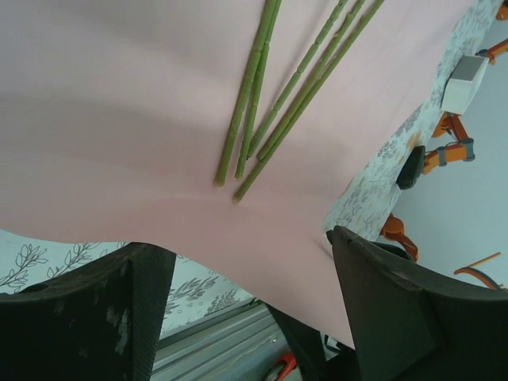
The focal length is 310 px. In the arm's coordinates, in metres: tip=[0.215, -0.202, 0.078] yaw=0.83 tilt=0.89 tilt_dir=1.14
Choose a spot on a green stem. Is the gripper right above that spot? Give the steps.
Green stem: at (255, 55)
Going straight down, the gripper lands at: (169, 179)
Offset right in the picture ≈ 0.070 m
Offset up in the picture ≈ 0.058 m
Picture right, in the arm's axes = (cos(yaw), sin(yaw)) = (cos(0.83), sin(0.83)) = (0.675, 0.738)
Picture up, in the arm's axes = (-sin(yaw), cos(yaw)) = (-0.738, 0.675)
Move = offset right × picture right + offset up × picture up = 0.070 × (0.675, 0.738) + 0.058 × (-0.738, 0.675) = (0.004, 0.091) m
New position = tip + move = (0.215, -0.202) + (0.004, 0.091) = (0.219, -0.111) m
Length of the move = √(0.004² + 0.091²) = 0.091 m
Lined up (within 0.02 m)? 0.091 ≥ 0.02, so no
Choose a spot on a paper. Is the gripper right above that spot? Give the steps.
Paper: at (119, 89)
Going straight down, the gripper lands at: (169, 179)
Offset right in the picture ≈ -0.017 m
Offset up in the picture ≈ 0.059 m
Picture right, in the arm's axes = (cos(yaw), sin(yaw)) = (cos(0.83), sin(0.83)) = (0.675, 0.738)
Picture up, in the arm's axes = (-sin(yaw), cos(yaw)) = (-0.738, 0.675)
Move = offset right × picture right + offset up × picture up = -0.017 × (0.675, 0.738) + 0.059 × (-0.738, 0.675) = (-0.055, 0.027) m
New position = tip + move = (0.215, -0.202) + (-0.055, 0.027) = (0.160, -0.175) m
Length of the move = √((-0.055)² + 0.027²) = 0.061 m
Lined up (within 0.02 m)? 0.061 ≥ 0.02, so no
